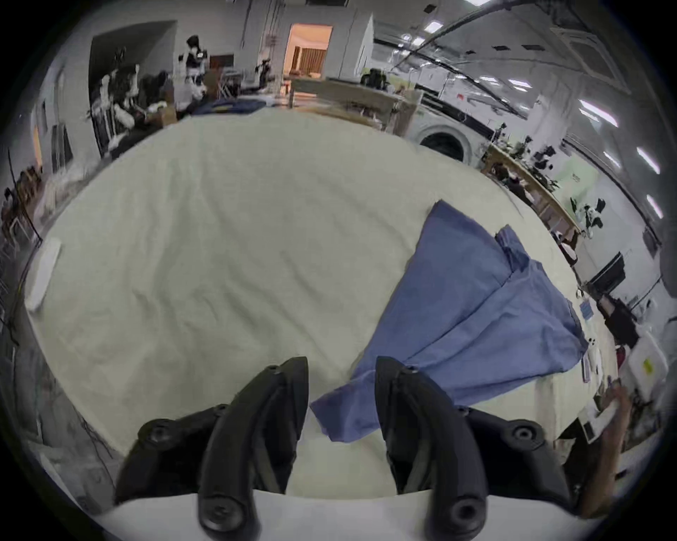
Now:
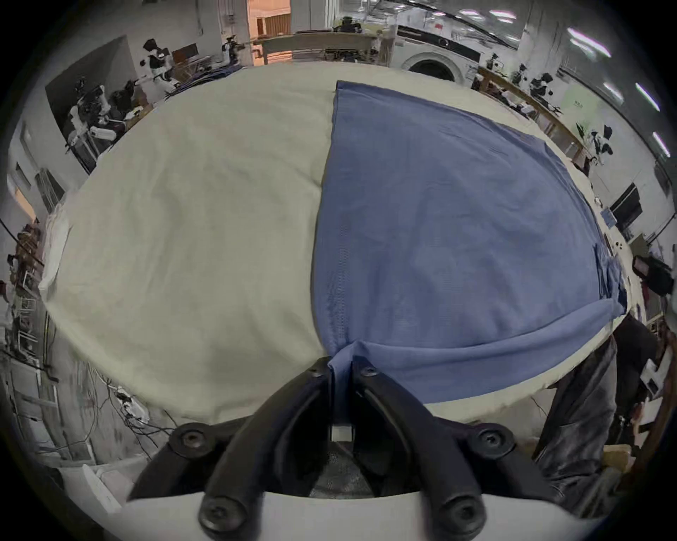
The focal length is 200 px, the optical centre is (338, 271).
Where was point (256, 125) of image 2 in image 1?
[264, 230]
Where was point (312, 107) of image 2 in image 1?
[325, 214]
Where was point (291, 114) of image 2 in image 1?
[302, 222]
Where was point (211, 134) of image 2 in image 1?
[215, 223]
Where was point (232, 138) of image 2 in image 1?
[237, 244]
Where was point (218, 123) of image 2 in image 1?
[225, 203]
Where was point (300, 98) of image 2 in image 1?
[315, 191]
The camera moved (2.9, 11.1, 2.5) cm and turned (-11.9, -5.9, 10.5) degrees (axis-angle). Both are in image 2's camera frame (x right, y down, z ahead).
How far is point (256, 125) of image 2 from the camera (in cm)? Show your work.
Same point in image 1: (264, 230)
Lens distortion: too large to triangulate
Depth by eye ≈ 20.6 cm
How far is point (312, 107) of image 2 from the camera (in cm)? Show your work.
Same point in image 1: (325, 214)
Lens distortion: too large to triangulate
Depth by eye ≈ 23.2 cm
